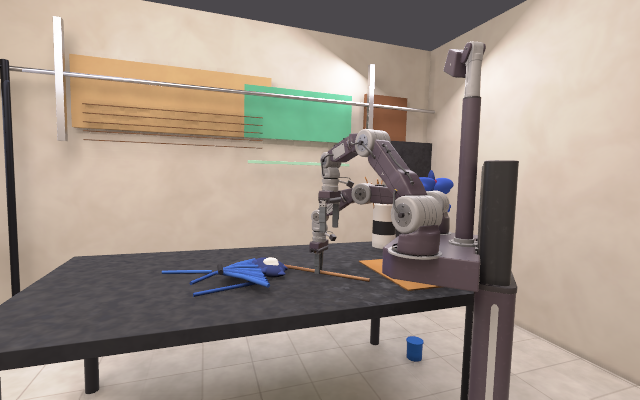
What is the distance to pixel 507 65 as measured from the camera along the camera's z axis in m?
2.747

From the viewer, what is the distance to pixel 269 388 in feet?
5.971

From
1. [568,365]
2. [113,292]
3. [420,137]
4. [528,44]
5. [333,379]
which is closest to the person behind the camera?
[113,292]

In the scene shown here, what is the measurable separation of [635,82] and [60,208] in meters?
4.103

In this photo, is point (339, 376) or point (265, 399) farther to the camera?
point (339, 376)

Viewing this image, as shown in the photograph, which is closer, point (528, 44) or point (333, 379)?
point (333, 379)

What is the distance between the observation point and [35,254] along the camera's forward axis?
2.621 metres

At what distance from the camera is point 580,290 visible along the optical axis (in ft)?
7.280

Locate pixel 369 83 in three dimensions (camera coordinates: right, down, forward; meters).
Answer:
(0.495, -1.165, 3.271)

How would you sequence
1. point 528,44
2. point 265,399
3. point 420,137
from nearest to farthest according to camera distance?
point 265,399
point 528,44
point 420,137

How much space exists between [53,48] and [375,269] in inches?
116.34

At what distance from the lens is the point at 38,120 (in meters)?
2.557

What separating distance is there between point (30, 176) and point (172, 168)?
102.6 cm

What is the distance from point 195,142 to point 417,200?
2.549m

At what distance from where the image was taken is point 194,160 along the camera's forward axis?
2.955 metres

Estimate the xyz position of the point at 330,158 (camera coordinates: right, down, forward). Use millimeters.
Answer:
(40, -157, 1239)

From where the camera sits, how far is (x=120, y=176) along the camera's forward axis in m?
2.773

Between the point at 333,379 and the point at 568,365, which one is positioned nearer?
the point at 333,379

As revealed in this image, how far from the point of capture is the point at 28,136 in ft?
8.347

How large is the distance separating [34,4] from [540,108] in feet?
12.880

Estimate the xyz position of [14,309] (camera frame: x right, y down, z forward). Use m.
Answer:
(-1.021, 0.366, 1.093)

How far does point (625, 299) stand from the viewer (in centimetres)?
198.1

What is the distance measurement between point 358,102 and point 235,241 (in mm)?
1820
